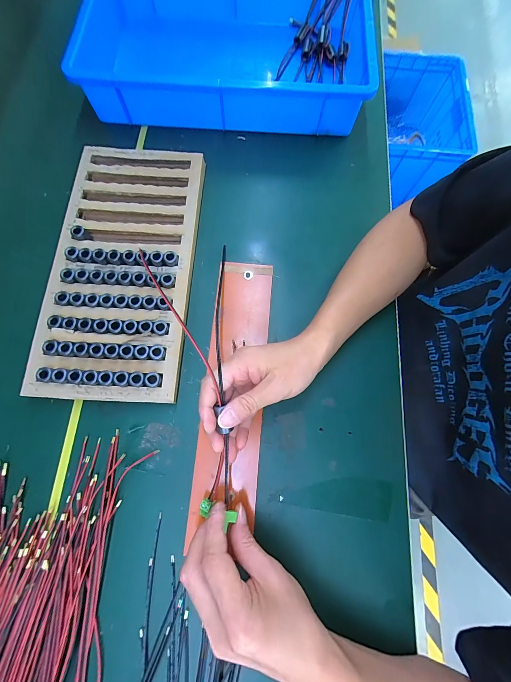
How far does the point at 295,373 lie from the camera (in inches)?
11.43

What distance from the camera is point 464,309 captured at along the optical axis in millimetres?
315

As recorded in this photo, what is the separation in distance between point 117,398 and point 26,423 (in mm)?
114

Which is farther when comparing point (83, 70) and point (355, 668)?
point (83, 70)

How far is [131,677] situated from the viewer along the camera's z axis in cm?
27.8

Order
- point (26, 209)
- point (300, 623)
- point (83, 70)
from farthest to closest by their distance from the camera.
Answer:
point (26, 209) → point (83, 70) → point (300, 623)

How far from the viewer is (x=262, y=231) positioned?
0.42 meters

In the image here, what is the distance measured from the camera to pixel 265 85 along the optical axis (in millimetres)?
375

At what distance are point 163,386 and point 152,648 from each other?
25.7 cm

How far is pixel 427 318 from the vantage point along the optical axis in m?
0.36

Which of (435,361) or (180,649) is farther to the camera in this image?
(435,361)

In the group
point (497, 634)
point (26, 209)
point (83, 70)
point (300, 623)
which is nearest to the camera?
point (300, 623)

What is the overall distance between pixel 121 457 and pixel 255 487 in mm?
156

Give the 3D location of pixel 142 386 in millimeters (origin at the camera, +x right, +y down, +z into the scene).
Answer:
(-130, 52, 331)

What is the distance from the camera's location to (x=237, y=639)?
20.2 cm

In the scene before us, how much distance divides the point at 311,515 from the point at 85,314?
354 mm

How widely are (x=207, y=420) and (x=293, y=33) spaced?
64.9cm

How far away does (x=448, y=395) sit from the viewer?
0.34m

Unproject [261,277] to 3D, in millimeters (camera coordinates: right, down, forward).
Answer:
(8, -86, 390)

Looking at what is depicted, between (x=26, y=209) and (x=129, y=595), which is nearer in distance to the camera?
(x=129, y=595)

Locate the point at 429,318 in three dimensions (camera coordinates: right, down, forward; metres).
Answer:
(0.218, -0.028, 0.361)

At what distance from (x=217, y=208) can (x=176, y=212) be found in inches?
2.51

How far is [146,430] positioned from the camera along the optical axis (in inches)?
13.54
